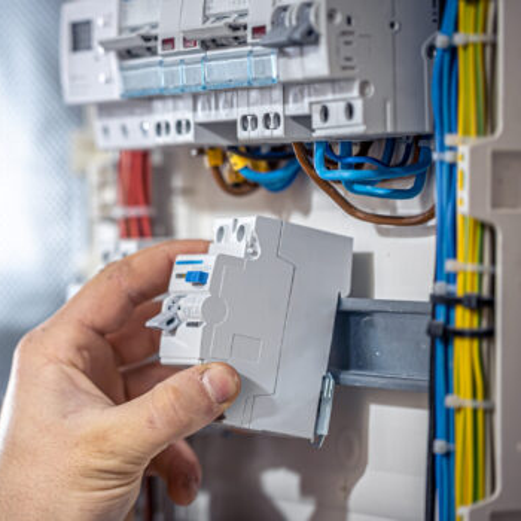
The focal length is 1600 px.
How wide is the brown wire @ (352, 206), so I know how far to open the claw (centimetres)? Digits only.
0.4
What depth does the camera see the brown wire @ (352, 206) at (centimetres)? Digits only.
67.3
